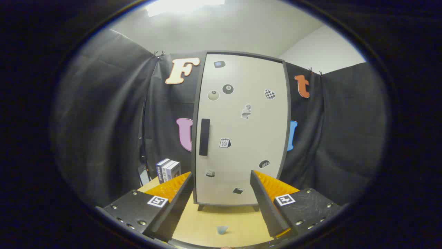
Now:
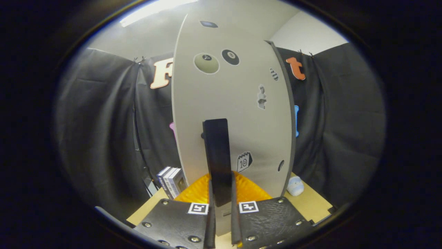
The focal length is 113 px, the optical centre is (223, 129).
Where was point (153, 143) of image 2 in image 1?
[157, 133]
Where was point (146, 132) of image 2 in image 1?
[153, 123]
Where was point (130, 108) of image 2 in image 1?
[141, 97]
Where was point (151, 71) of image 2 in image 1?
[168, 67]
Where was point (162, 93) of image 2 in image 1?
[176, 90]
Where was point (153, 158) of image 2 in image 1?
[153, 149]
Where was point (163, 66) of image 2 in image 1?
[181, 65]
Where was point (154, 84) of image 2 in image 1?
[169, 80]
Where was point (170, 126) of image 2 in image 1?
[177, 121]
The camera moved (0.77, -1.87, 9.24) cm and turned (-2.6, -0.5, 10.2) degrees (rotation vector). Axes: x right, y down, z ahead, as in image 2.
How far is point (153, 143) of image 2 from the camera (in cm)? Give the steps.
In image 1: (157, 133)
Lens distortion: too large to triangulate
Depth by eye ≈ 74.2 cm
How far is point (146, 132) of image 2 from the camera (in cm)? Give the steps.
In image 1: (153, 123)
Lens distortion: too large to triangulate
Depth by eye ≈ 73.2 cm
